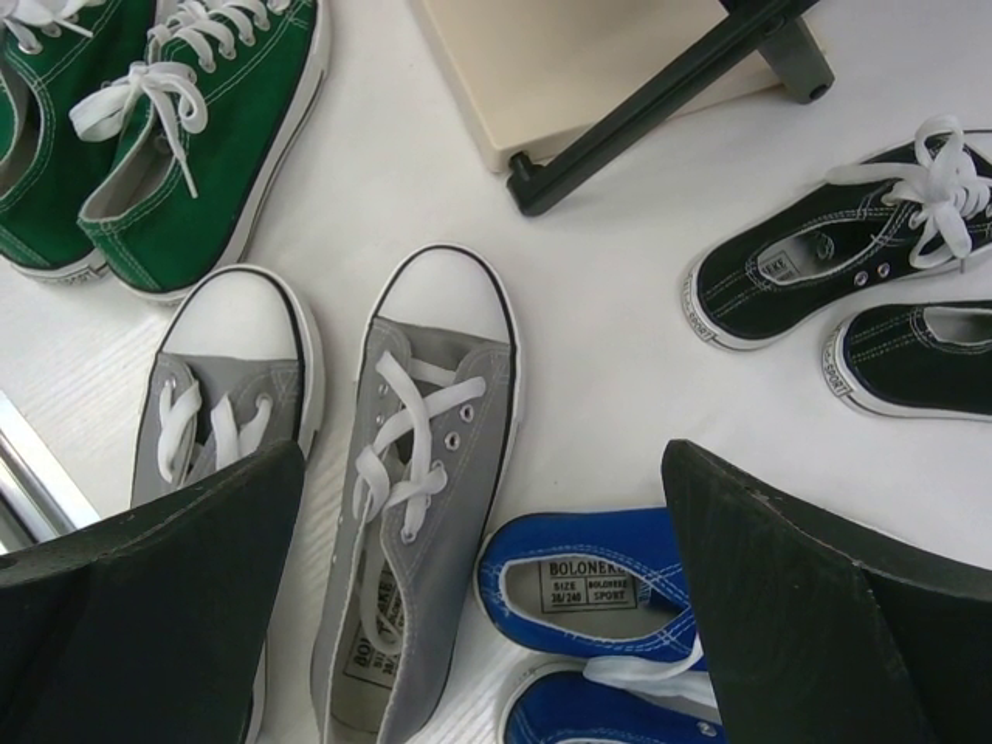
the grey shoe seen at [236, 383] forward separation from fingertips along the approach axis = 10.4 cm
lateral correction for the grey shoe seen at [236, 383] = 12.0 cm left
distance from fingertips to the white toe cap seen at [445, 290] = 18.0 cm
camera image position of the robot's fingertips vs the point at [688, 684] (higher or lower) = higher
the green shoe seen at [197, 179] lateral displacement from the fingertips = 14.8 cm left
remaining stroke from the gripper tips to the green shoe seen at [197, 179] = 19.6 cm
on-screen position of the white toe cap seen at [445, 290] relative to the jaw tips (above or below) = above
